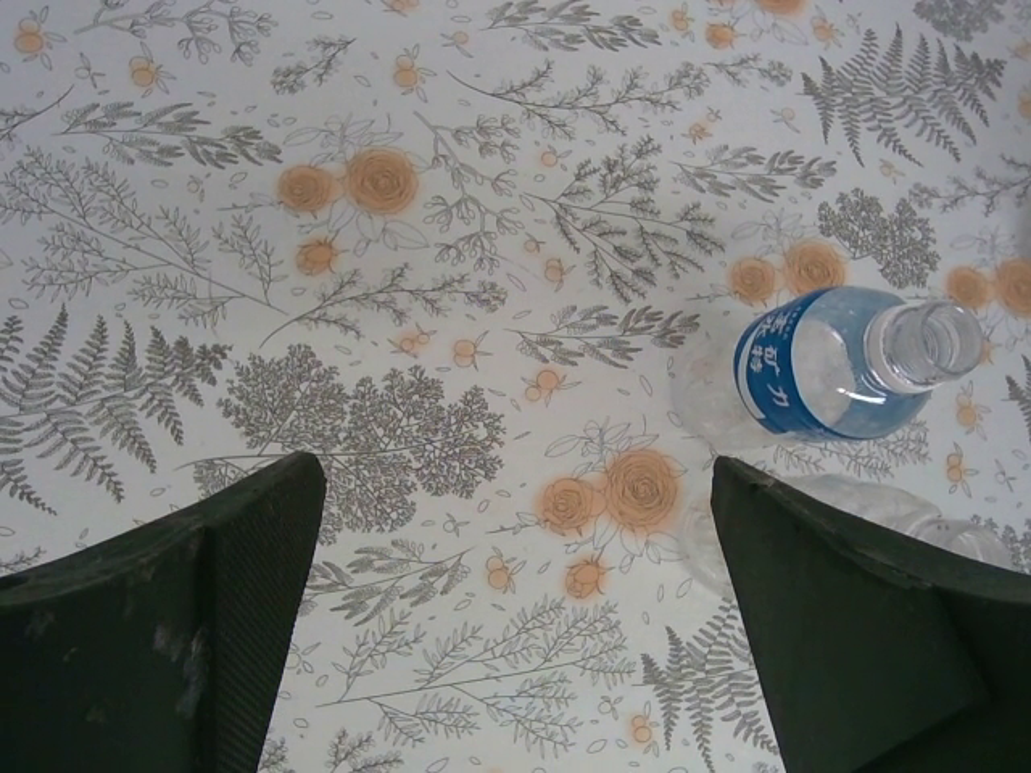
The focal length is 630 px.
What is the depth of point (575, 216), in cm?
36.2
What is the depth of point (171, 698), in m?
0.087
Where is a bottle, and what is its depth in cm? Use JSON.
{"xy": [843, 363], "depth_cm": 23.3}
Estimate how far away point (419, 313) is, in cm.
34.0
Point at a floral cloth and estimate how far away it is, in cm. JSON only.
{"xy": [416, 242], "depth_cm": 34.6}
